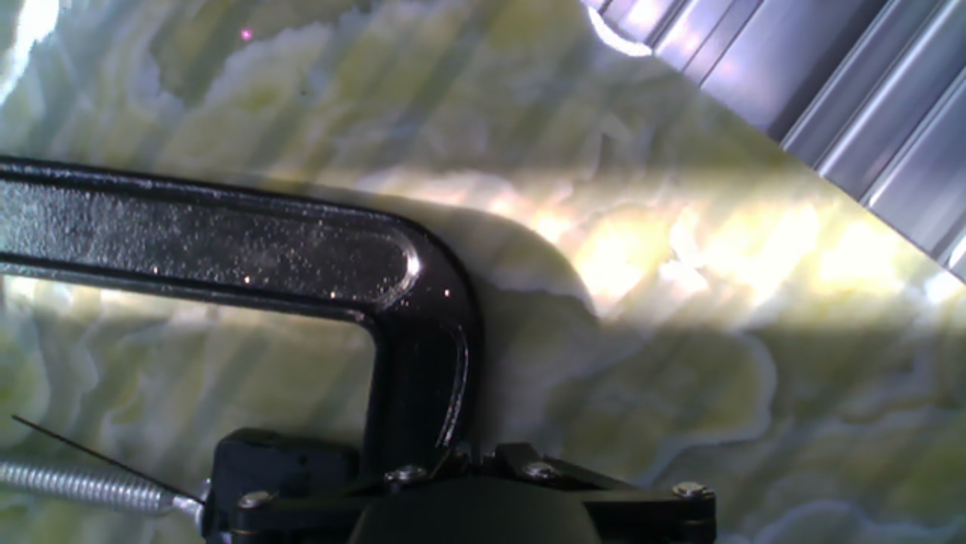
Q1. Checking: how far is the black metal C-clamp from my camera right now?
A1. 25.5 cm

